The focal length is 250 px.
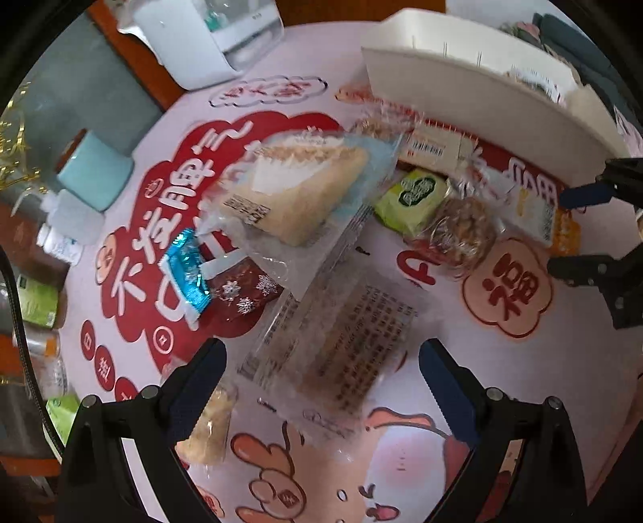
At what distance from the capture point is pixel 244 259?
178mm

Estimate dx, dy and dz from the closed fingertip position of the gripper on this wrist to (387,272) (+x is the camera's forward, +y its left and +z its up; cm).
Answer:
(4.0, -4.8, 3.5)

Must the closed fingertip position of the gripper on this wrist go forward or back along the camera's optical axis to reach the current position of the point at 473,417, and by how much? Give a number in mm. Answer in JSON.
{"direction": "back", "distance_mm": 73}

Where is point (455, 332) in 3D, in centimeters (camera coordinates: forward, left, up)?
(14.7, -9.3, -4.0)

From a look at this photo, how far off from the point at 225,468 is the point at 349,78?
0.459m

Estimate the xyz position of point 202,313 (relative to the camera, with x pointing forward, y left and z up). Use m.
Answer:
(0.191, 0.099, -0.034)

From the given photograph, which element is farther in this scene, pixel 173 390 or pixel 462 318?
pixel 462 318

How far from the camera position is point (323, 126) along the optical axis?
234 millimetres

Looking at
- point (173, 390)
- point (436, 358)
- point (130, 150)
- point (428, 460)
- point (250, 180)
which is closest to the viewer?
point (173, 390)

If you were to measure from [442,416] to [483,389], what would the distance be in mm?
88

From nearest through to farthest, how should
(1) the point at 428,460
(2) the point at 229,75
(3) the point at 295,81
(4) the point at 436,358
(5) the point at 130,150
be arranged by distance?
(4) the point at 436,358 < (1) the point at 428,460 < (3) the point at 295,81 < (2) the point at 229,75 < (5) the point at 130,150

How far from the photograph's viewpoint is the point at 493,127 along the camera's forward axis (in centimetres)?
16.3

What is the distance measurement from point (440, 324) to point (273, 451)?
150 millimetres

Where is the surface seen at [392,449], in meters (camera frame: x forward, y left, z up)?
(0.130, -0.049, -0.118)

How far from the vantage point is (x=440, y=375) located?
8.6 cm

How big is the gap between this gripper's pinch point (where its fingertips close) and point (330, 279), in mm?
32

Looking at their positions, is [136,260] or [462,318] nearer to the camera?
[462,318]

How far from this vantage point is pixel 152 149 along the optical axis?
1.035 feet

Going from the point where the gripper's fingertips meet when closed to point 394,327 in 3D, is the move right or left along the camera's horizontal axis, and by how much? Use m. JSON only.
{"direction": "right", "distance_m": 0.038}

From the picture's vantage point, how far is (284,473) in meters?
0.137

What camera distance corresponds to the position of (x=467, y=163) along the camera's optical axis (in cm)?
16.4

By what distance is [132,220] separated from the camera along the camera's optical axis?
0.262 meters

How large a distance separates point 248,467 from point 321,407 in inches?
3.92

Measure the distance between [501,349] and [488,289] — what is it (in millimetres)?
45

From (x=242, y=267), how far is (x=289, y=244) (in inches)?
2.14

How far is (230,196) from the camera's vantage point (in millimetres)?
178

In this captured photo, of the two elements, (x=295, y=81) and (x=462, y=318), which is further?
(x=295, y=81)
